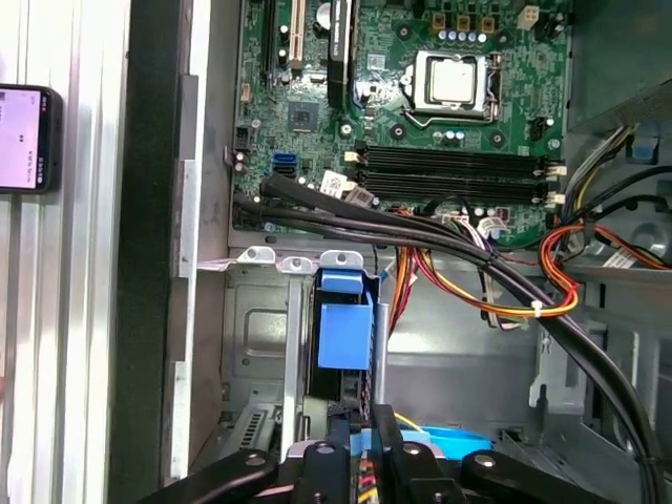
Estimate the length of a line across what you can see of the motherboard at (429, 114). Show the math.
Physical size ≈ 24.5 cm
Edges: (238, 102), (563, 124)
Size in pixels = √((563 - 238)² + (124 - 102)²) = 326 px
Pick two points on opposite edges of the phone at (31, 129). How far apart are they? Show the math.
Physical size ≈ 7.9 cm
Edges: (31, 85), (31, 192)
Size in pixels = 192 - 85 = 107 px
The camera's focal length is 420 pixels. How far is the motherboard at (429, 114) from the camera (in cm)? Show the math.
Distance = focal length · physical size / size in pixels = 420 · 24.5 / 326 = 31.6 cm
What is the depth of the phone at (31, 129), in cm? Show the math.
Distance = focal length · physical size / size in pixels = 420 · 7.9 / 107 = 31.0 cm
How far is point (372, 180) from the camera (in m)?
0.301
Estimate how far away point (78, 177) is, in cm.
32.1
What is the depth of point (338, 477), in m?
0.096
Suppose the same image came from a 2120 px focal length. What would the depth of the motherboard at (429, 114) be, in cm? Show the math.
Distance = focal length · physical size / size in pixels = 2120 · 24.5 / 326 = 159.3 cm
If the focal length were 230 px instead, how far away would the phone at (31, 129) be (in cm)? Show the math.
Distance = focal length · physical size / size in pixels = 230 · 7.9 / 107 = 17.0 cm
